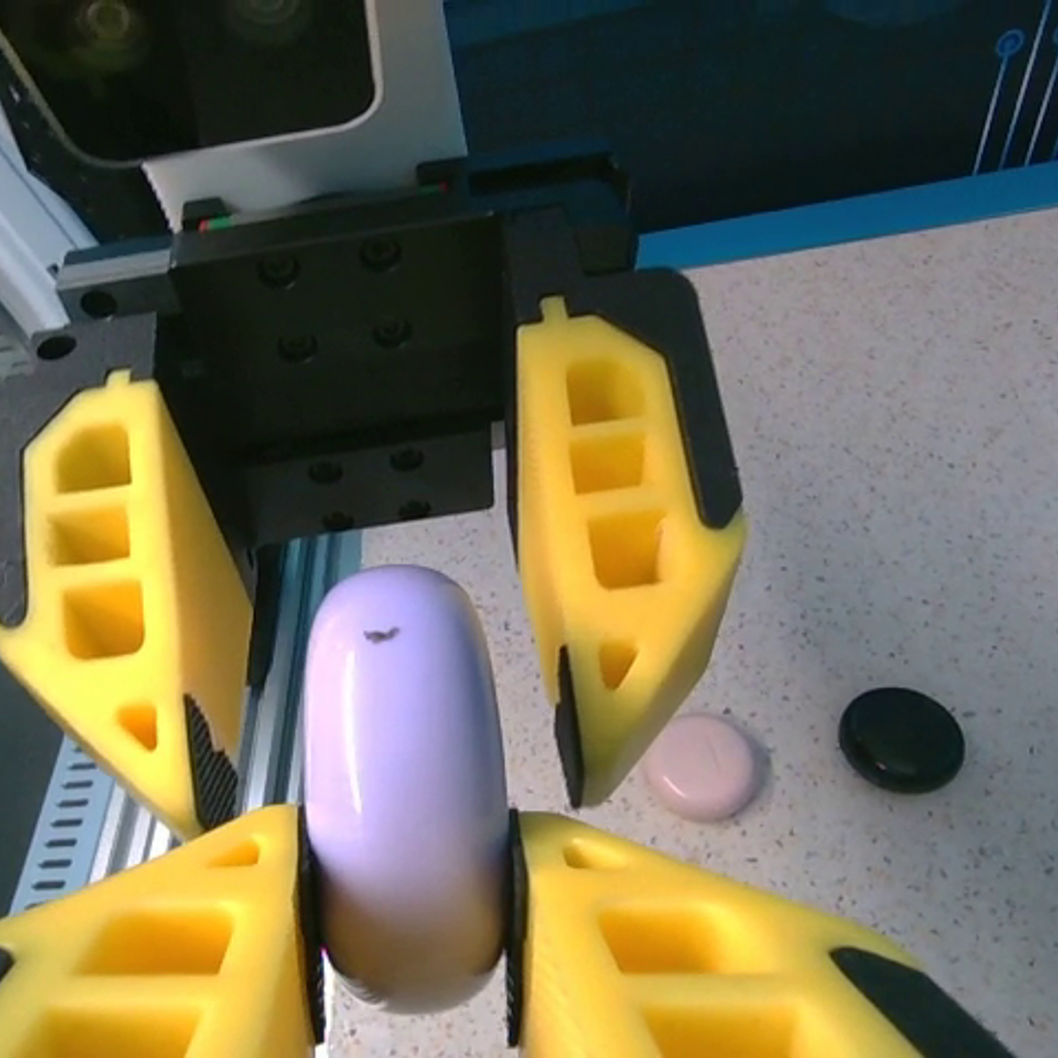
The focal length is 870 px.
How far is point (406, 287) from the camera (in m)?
0.14
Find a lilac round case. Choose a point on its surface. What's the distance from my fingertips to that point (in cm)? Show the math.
Where the fingertips would meet: at (415, 858), depth ≈ 9.3 cm
Lilac round case: at (406, 772), depth ≈ 7.9 cm
Forward = object depth − fingertip depth = 7.9 − 9.3 = -1.4 cm
Right of the fingertips ≈ -0.1 cm
Down from the fingertips ≈ -1.3 cm
Distance = √(forward² + right² + down²) = √((-1.4)² + (-0.1)² + (-1.3)²) = 1.9 cm
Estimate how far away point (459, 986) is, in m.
0.08
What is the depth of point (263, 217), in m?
0.14
